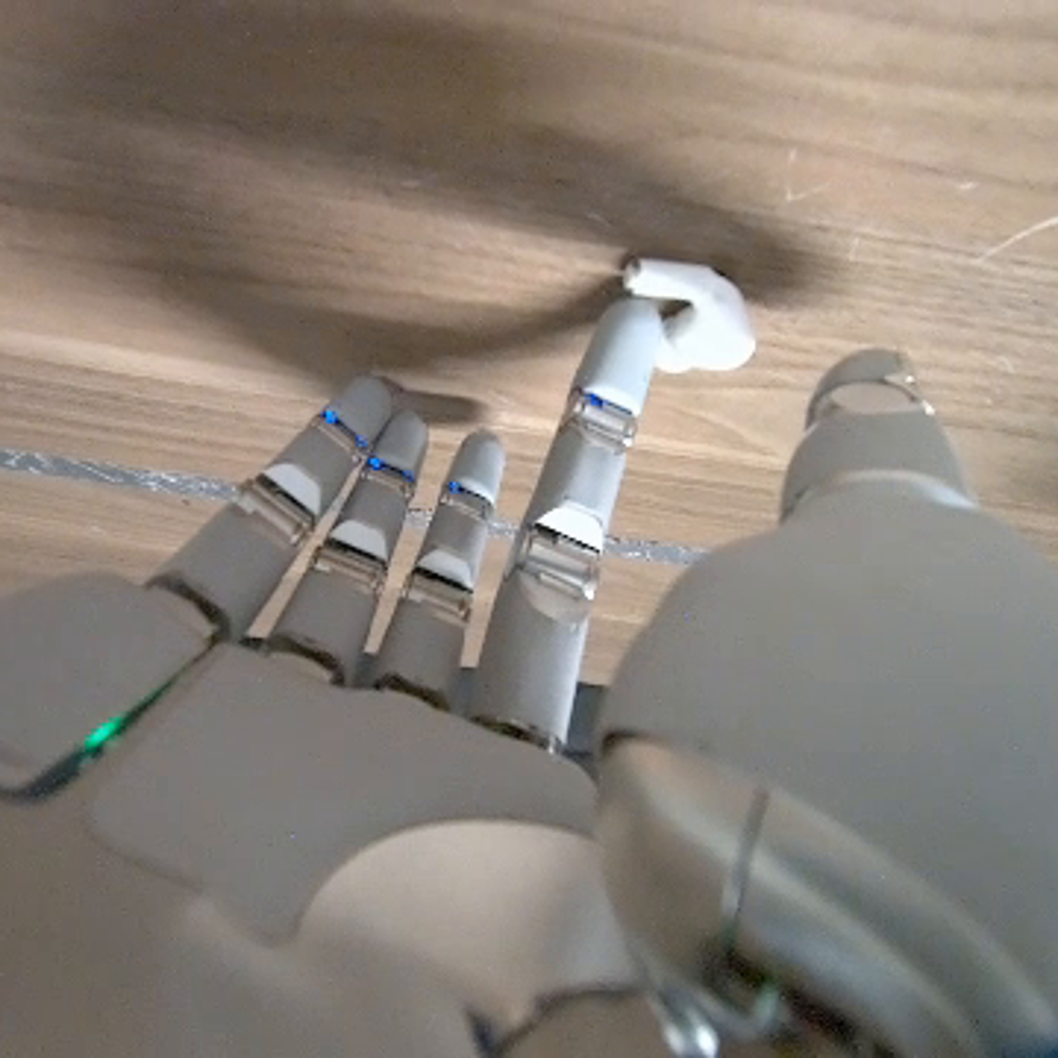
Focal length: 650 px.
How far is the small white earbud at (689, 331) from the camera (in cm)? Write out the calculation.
Physical size ≈ 2.4 cm
Endpoints: (689, 265), (689, 371)
Size in pixels = 371 − 265 = 106 px
Distance = focal length × physical size / size in pixels = 650 × 2.4 / 106 = 14.7 cm
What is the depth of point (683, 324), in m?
0.147
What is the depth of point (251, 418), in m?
0.217
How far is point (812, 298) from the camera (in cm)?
14.6
